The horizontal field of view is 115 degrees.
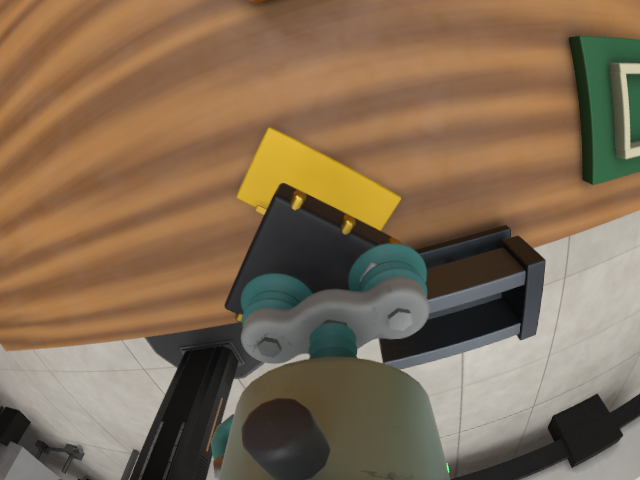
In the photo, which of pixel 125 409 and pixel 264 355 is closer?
pixel 264 355

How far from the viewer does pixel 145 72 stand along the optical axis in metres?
0.210

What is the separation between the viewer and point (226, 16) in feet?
0.634

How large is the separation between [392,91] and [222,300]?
9.64 inches

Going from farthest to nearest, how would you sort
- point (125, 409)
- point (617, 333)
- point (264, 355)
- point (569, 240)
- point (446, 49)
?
point (125, 409) > point (617, 333) > point (569, 240) > point (446, 49) > point (264, 355)

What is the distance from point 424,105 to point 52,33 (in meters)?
0.357

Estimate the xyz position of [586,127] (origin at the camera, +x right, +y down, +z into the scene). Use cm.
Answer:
(24.4, -10.3, 20.6)

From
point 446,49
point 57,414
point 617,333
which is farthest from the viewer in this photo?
point 57,414

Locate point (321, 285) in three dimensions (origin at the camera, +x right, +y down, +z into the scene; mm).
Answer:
(1, 19, 129)

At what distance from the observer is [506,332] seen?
22.7cm

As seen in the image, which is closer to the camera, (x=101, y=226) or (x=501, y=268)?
(x=501, y=268)

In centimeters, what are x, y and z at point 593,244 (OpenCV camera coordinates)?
(137.9, 2.3, 118.7)

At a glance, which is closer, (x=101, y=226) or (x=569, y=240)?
(x=101, y=226)

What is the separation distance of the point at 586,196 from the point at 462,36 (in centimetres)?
20.4

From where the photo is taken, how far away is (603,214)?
0.250 m

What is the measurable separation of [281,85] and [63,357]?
2523 millimetres

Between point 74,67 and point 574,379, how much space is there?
281.1 cm

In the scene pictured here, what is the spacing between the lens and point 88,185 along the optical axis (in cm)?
25.2

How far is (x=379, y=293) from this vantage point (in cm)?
10.4

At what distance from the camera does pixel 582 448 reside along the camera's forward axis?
1465mm

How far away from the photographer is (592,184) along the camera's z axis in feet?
0.726

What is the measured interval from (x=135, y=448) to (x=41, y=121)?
3214 mm

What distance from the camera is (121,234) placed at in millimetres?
274
